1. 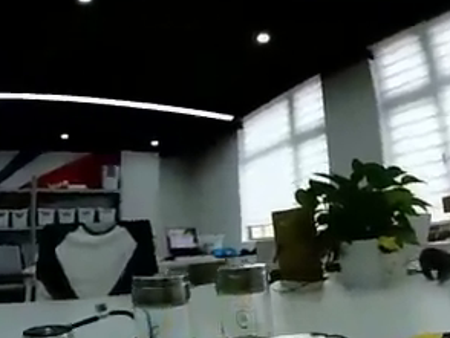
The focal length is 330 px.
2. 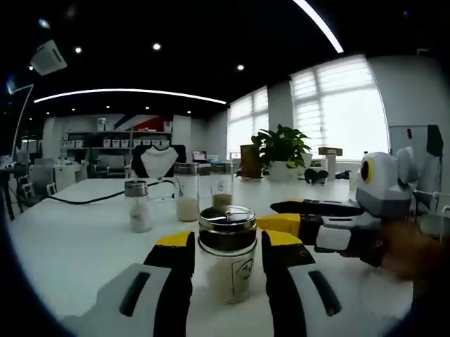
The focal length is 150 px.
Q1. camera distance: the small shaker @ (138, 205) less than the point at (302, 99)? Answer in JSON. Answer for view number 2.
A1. {"estimate": true}

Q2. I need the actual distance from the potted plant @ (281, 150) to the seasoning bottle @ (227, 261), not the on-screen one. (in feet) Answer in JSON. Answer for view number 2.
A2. {"estimate_ft": 2.8}

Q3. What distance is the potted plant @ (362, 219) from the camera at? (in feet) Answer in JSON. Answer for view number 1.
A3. {"estimate_ft": 2.7}

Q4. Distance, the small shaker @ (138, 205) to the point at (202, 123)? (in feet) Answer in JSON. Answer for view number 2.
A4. {"estimate_ft": 18.4}

